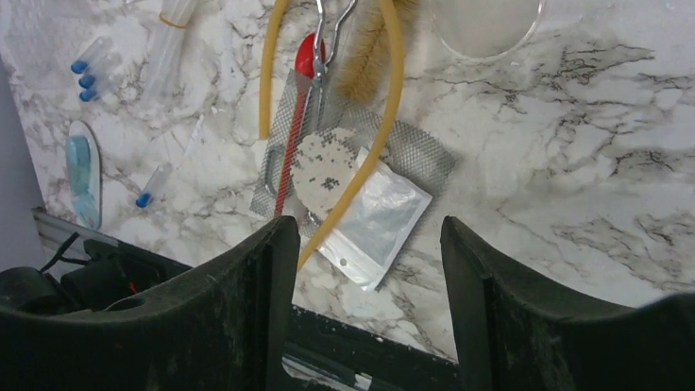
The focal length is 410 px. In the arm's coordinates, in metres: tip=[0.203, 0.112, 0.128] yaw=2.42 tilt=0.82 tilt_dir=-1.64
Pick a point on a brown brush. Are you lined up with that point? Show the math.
Brown brush: pixel (362, 71)
Going straight down, the gripper lands at: (481, 162)
Offset right in the image ≈ -0.073 m
Offset up in the image ≈ 0.053 m
Image right, in the arm's axes = (cos(yaw), sin(yaw)) = (cos(2.42), sin(2.42)) = (-0.751, 0.661)
Image up, in the arm's axes = (-sin(yaw), cos(yaw)) = (-0.661, -0.751)
Move = offset right × image right + offset up × image up = -0.073 × (-0.751, 0.661) + 0.053 × (-0.661, -0.751) = (0.020, -0.088) m
Goal = tip + move = (0.203, 0.112) + (0.020, -0.088) = (0.223, 0.024) m
Distance to move = √(0.020² + (-0.088)²) = 0.090 m
Lined up (within 0.02 m)? 0.090 ≥ 0.02, so no
